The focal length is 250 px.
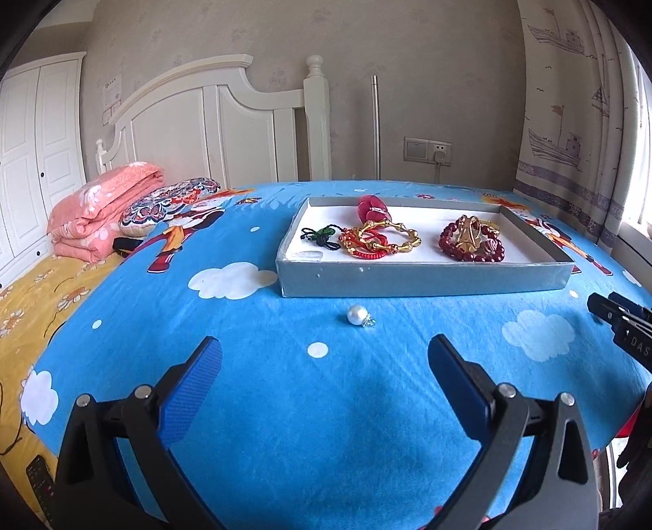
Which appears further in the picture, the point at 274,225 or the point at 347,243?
the point at 274,225

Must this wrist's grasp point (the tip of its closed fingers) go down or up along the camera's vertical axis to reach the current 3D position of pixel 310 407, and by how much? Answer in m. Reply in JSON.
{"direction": "down", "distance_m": 0.038}

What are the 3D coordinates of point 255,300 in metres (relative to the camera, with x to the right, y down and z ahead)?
(-0.056, 0.026, 0.197)

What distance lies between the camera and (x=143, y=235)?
1.921 ft

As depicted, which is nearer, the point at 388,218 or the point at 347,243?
the point at 347,243

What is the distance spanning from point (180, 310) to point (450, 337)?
21.0 cm

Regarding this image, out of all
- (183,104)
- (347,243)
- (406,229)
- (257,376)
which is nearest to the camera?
(257,376)

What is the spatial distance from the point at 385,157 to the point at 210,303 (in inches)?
32.49

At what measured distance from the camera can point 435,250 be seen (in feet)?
0.819

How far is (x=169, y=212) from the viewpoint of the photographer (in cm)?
59.3

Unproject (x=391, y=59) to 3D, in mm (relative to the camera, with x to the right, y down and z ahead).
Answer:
(233, -732, 630)

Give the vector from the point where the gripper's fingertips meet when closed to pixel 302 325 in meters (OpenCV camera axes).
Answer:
(-0.016, 0.005, 0.041)

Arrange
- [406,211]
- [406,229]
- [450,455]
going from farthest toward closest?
[406,211] → [406,229] → [450,455]

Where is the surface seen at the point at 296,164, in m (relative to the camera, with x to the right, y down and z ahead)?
(-0.108, -0.384, 0.870)

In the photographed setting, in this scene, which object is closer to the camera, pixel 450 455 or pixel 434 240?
pixel 450 455

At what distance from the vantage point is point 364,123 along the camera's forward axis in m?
0.781

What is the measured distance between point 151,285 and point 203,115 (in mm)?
954

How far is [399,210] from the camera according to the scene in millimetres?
321

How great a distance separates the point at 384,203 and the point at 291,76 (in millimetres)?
781

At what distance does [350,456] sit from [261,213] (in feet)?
1.154

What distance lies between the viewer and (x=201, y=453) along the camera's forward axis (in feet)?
0.293

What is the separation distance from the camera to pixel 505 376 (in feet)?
0.382

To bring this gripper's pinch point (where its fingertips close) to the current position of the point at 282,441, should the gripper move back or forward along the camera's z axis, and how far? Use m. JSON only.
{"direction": "back", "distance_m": 0.030}

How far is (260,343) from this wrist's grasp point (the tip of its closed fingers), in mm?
52

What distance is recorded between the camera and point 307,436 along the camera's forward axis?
10.3 centimetres

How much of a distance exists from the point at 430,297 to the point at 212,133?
104.8cm

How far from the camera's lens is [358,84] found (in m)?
0.708
